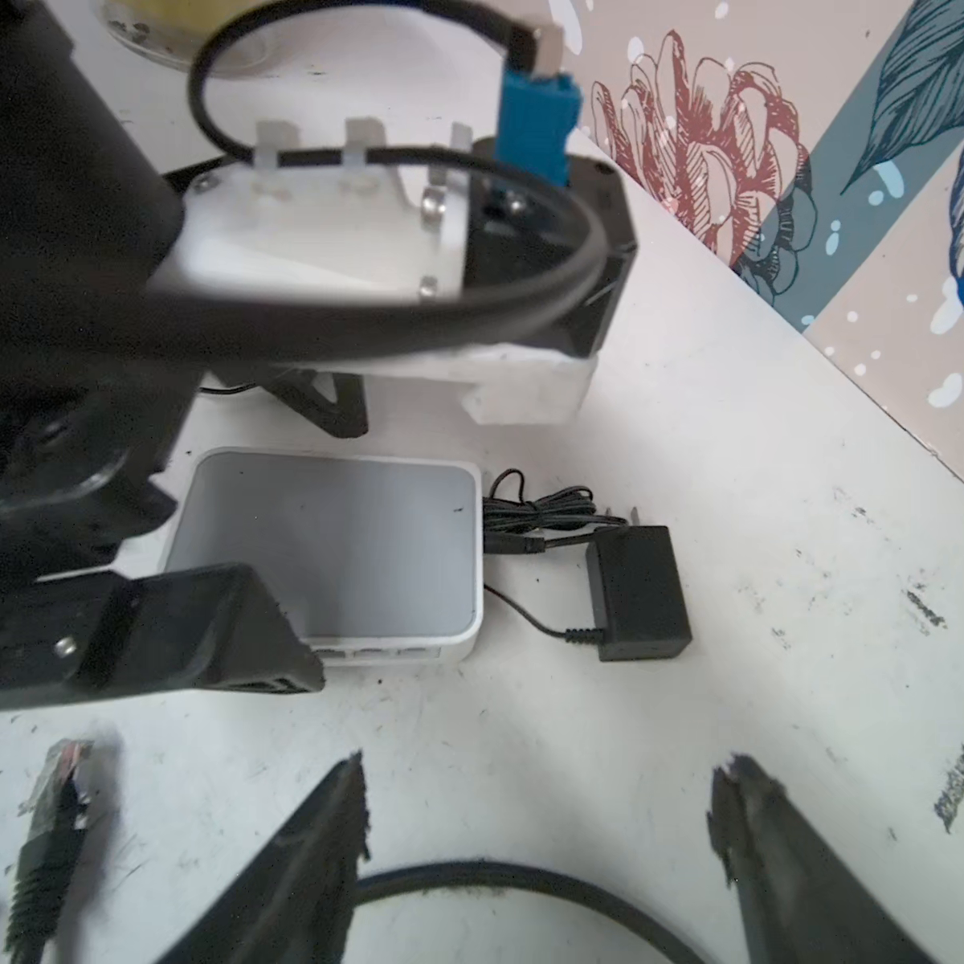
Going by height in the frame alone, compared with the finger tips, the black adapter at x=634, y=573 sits higher.
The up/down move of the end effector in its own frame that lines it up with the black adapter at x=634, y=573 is 51 mm down.
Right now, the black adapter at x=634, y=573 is 140 mm from the gripper tips.
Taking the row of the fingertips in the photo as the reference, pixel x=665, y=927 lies below it.
